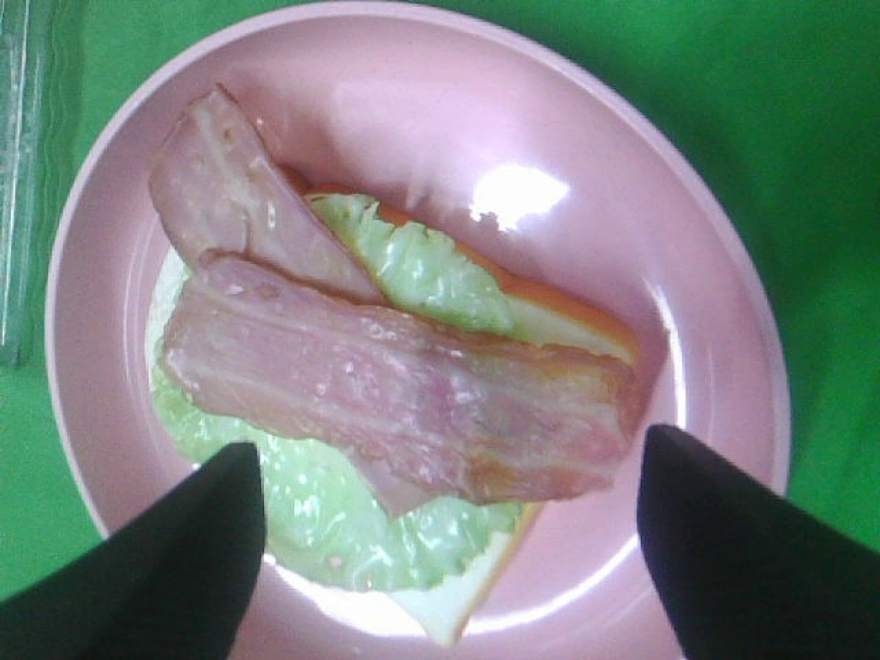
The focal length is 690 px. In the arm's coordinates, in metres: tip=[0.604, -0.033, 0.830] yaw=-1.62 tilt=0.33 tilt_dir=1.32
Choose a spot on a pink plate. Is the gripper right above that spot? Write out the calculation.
Pink plate: pixel (435, 110)
Going straight down, the gripper lands at: (505, 373)
Error right in the picture ≈ -0.028 m
Error up in the picture ≈ 0.062 m
Picture right, in the arm's axes = (cos(yaw), sin(yaw)) = (cos(-1.62), sin(-1.62)) = (-0.049, -0.999)
Picture up, in the arm's axes = (-sin(yaw), cos(yaw)) = (0.999, -0.049)
Move = error right × picture right + error up × picture up = -0.028 × (-0.049, -0.999) + 0.062 × (0.999, -0.049) = (0.063, 0.025) m
New position = tip + move = (0.604, -0.033) + (0.063, 0.025) = (0.667, -0.008) m
Length of the move = √(0.063² + 0.025²) = 0.068 m
Lined up (within 0.02 m)? 0.068 ≥ 0.02, so no
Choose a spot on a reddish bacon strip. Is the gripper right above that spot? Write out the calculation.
Reddish bacon strip: pixel (477, 418)
Going straight down, the gripper lands at: (505, 373)
Error right in the picture ≈ -0.007 m
Error up in the picture ≈ -0.013 m
Picture right, in the arm's axes = (cos(yaw), sin(yaw)) = (cos(-1.62), sin(-1.62)) = (-0.049, -0.999)
Picture up, in the arm's axes = (-sin(yaw), cos(yaw)) = (0.999, -0.049)
Move = error right × picture right + error up × picture up = -0.007 × (-0.049, -0.999) + (-0.013) × (0.999, -0.049) = (-0.013, 0.008) m
New position = tip + move = (0.604, -0.033) + (-0.013, 0.008) = (0.591, -0.025) m
Length of the move = √((-0.013)² + 0.008²) = 0.015 m
Lined up (within 0.02 m)? 0.015 < 0.02, so yes
